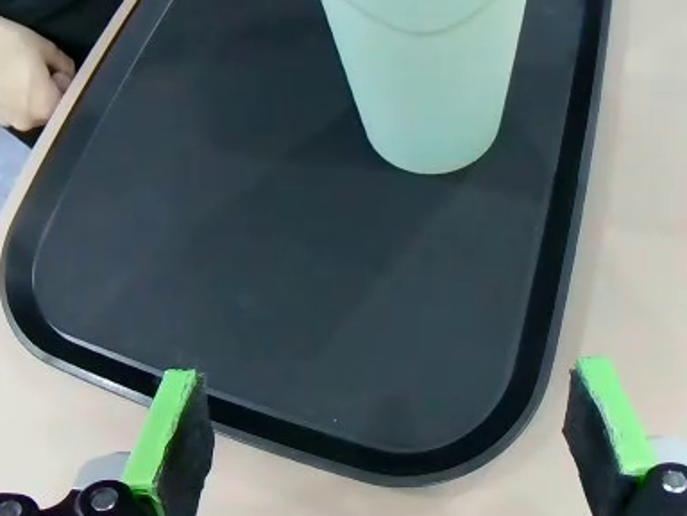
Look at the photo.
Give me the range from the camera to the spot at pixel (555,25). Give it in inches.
12.5 inches, roughly.
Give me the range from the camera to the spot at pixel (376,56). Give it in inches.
8.5 inches, roughly.
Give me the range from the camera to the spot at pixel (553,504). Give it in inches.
9.3 inches, roughly.
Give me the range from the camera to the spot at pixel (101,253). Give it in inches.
12.0 inches, roughly.
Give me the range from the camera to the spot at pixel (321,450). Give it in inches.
9.8 inches, roughly.
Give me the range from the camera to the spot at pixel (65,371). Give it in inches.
10.7 inches, roughly.
